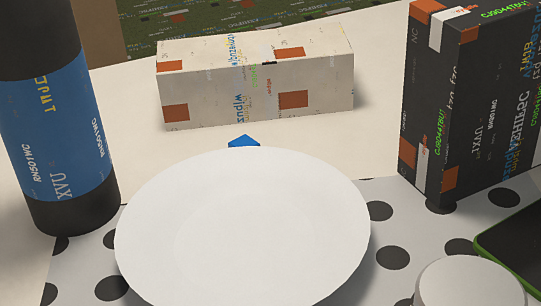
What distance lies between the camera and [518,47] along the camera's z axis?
48.0 cm

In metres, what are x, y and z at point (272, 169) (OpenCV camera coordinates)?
(0.002, 0.015, 0.573)

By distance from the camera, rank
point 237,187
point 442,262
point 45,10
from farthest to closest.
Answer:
point 237,187
point 45,10
point 442,262

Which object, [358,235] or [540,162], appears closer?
[358,235]

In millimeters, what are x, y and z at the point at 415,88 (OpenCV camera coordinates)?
(114, -51, 514)

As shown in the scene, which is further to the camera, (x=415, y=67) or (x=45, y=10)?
(x=415, y=67)

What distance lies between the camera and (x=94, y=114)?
0.508 meters

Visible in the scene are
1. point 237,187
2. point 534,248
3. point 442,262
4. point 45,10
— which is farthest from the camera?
point 237,187

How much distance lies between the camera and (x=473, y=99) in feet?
1.596

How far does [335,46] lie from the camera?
2.097 feet

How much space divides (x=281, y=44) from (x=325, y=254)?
0.243 metres

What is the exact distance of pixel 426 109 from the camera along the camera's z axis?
20.09 inches

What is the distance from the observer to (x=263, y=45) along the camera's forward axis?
650 mm

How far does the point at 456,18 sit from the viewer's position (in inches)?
18.04

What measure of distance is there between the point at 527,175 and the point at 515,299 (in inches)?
10.66

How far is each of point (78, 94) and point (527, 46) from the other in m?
0.334

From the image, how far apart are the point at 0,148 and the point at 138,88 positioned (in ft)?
0.522

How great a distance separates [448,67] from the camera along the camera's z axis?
0.469 metres

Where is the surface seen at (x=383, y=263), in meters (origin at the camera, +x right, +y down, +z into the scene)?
(0.086, 0.084, 0.497)

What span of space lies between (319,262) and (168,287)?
11.3 cm

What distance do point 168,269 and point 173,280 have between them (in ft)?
0.043

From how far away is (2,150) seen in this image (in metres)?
0.649

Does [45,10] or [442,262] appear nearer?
[442,262]
